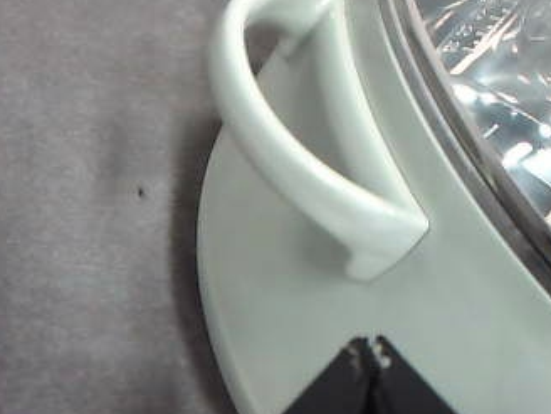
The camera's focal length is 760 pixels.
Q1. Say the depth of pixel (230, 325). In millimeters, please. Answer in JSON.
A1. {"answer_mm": 221}

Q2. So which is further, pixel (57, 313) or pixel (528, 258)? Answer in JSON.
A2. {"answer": "pixel (57, 313)"}

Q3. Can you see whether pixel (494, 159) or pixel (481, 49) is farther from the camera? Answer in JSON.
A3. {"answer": "pixel (481, 49)"}

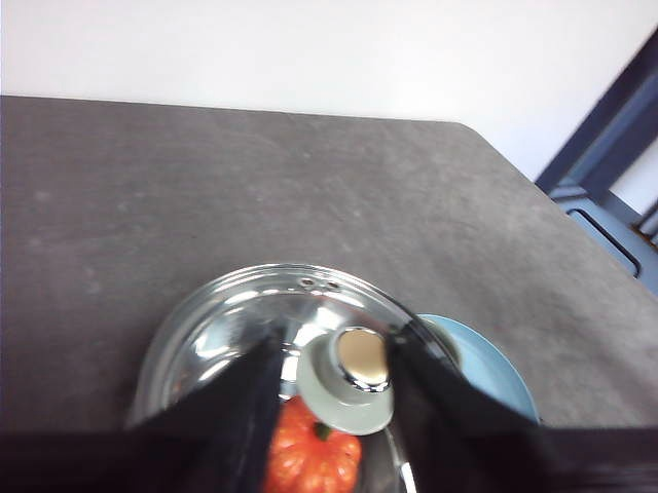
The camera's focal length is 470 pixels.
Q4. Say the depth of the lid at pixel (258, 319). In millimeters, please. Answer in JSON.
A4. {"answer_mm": 389}

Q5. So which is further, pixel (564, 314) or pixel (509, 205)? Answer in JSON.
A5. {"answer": "pixel (509, 205)"}

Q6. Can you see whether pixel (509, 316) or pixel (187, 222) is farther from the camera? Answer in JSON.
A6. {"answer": "pixel (509, 316)"}

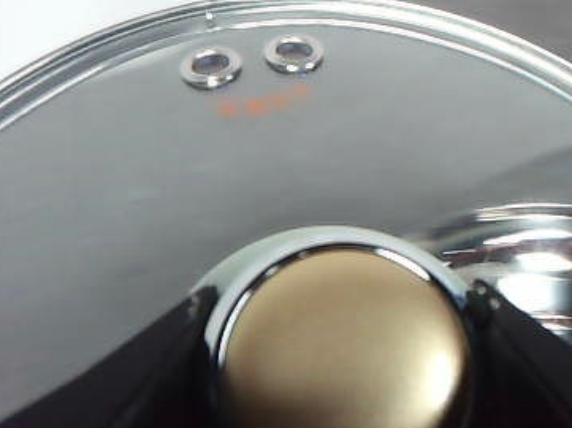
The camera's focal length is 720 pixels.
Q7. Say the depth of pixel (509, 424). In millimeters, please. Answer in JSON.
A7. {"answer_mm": 105}

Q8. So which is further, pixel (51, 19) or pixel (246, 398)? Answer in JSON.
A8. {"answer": "pixel (51, 19)"}

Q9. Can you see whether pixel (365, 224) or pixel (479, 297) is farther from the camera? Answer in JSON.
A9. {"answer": "pixel (365, 224)"}

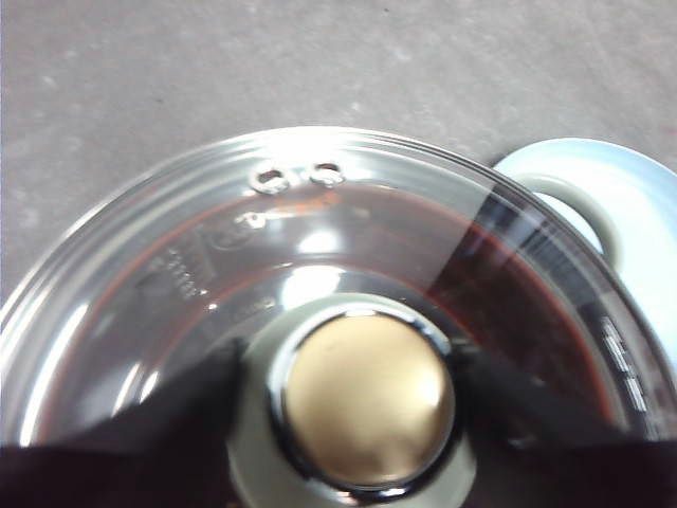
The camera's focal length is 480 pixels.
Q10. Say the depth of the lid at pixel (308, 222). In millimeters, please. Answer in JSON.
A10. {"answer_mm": 224}

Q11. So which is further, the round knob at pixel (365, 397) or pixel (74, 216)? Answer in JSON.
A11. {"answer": "pixel (74, 216)"}

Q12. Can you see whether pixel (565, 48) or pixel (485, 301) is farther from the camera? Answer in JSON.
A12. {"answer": "pixel (565, 48)"}

